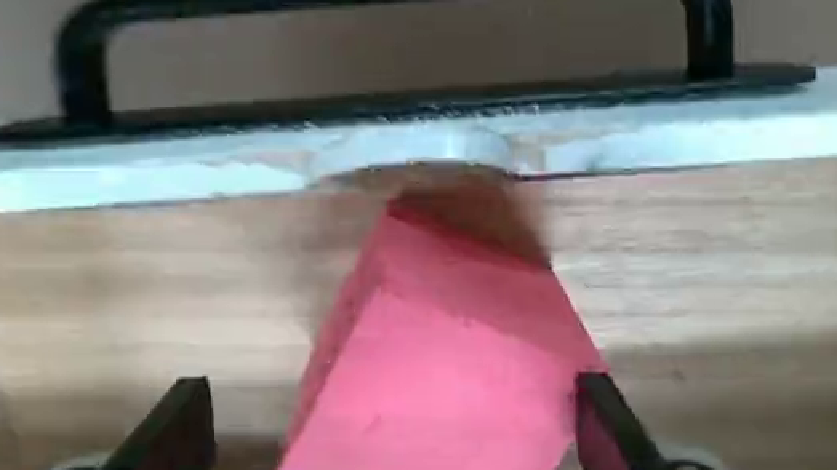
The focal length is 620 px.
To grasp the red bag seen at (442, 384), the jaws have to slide right.
